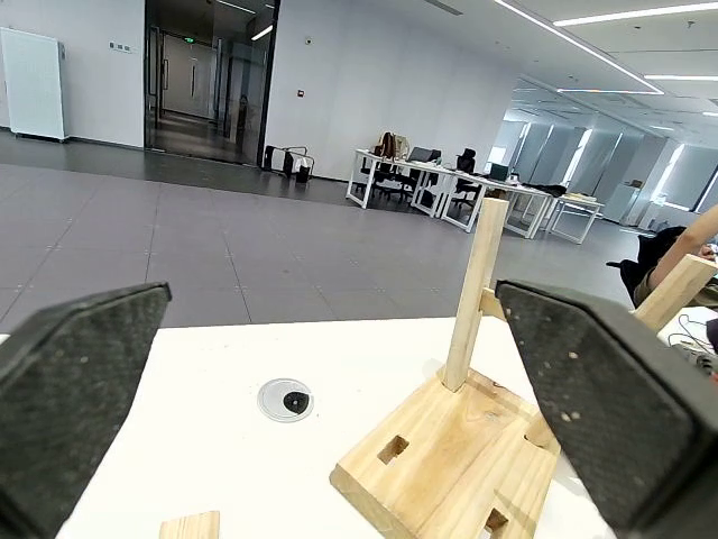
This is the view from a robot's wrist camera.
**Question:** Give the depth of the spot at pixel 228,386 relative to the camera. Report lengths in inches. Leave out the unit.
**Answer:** 14

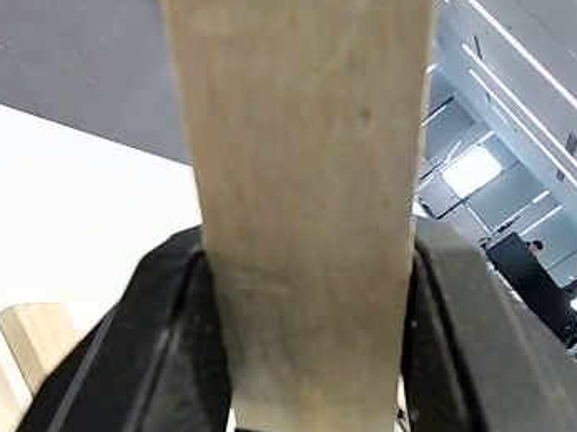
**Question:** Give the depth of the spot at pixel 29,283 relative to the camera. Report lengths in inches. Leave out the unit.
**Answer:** 15

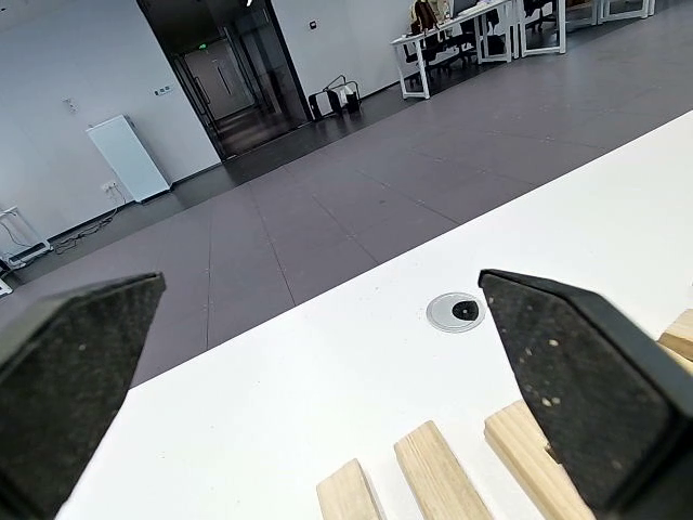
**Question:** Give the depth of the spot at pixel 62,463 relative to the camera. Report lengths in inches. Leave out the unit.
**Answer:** 2

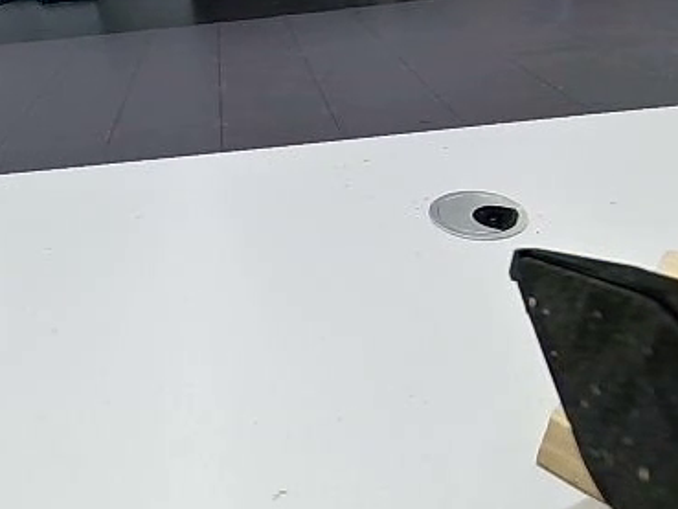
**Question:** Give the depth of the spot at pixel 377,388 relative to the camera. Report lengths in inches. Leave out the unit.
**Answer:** 10

